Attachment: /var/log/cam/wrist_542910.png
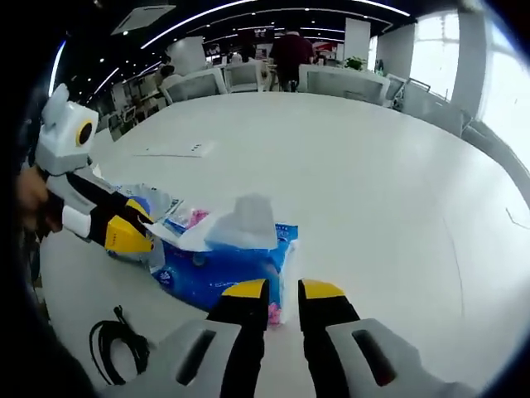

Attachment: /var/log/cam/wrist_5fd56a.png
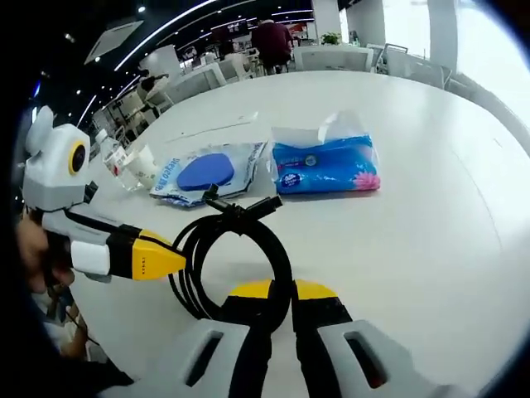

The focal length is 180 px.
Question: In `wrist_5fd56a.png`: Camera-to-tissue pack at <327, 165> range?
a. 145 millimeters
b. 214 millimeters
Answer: b

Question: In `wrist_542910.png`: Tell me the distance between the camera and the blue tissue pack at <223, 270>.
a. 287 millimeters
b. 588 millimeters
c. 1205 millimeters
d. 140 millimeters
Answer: d

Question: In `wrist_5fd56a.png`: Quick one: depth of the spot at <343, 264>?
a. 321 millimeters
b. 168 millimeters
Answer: b

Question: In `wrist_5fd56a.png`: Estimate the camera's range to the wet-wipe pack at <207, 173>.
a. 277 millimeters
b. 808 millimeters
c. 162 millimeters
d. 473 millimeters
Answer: a

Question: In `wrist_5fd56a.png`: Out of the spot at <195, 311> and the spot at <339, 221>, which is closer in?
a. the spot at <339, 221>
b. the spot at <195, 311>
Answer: b

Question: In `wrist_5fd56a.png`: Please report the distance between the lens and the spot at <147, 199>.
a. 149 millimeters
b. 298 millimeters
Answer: b

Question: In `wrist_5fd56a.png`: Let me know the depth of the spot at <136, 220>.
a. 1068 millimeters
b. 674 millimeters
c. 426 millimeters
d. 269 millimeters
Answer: d

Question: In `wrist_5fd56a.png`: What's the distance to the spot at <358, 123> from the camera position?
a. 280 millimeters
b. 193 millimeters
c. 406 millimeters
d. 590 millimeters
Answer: b

